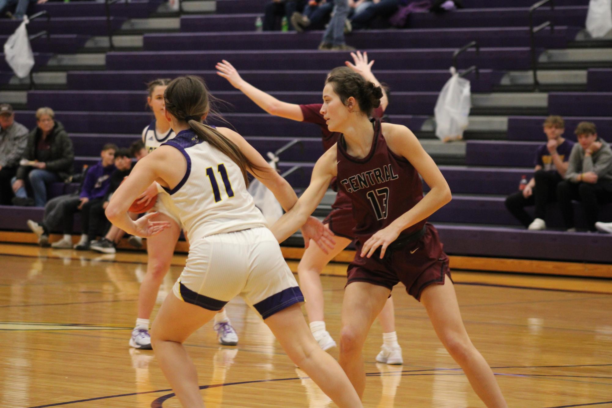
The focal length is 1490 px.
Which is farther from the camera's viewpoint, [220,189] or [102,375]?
[102,375]

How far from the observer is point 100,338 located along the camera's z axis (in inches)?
358

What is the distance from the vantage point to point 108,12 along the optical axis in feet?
80.1

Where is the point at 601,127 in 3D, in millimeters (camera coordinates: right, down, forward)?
(3351, -861, 16879)

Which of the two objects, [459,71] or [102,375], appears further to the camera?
[459,71]

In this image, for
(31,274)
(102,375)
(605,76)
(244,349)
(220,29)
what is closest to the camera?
(102,375)

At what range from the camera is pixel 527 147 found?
56.8 feet

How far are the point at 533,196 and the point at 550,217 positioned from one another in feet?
0.98

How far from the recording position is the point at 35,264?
608 inches

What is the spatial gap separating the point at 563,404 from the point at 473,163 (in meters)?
11.5

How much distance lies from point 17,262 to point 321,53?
674 cm

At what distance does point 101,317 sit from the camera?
10.4 meters

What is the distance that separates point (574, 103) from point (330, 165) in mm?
12228

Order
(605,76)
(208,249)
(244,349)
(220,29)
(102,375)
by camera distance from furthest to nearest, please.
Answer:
(220,29) → (605,76) → (244,349) → (102,375) → (208,249)

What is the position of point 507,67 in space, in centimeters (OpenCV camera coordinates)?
(266, -180, 1966)

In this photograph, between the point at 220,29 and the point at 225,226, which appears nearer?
the point at 225,226

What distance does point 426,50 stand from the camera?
20.1 m

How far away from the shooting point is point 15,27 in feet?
84.3

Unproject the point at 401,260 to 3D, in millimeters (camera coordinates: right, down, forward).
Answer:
(377, 222, 5862)

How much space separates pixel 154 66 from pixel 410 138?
696 inches

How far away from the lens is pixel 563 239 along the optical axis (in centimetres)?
1496

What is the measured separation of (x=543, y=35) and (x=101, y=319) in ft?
36.5

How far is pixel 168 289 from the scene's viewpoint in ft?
41.7
